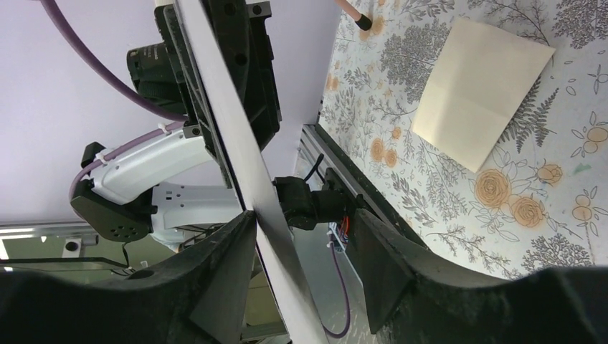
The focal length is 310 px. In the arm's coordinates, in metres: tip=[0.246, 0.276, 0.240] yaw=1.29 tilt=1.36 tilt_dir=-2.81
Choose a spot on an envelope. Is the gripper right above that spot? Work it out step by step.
Envelope: at (490, 62)
Where the gripper would land: (603, 204)
Gap right in the picture ≈ -0.075 m
Gap up in the picture ≈ 0.136 m
Picture right, in the arm's axes = (cos(yaw), sin(yaw)) = (cos(1.29), sin(1.29)) = (0.277, 0.961)
Picture up, in the arm's axes = (-sin(yaw), cos(yaw)) = (-0.961, 0.277)
Move = gap right · picture right + gap up · picture up = -0.075 · (0.277, 0.961) + 0.136 · (-0.961, 0.277) = (-0.151, -0.034) m
Goal = tip + move = (0.246, 0.276) + (-0.151, -0.034) = (0.095, 0.242) m
Length of the move = √((-0.151)² + (-0.034)²) = 0.155 m
Lined up (within 0.02 m)? 0.155 ≥ 0.02, so no
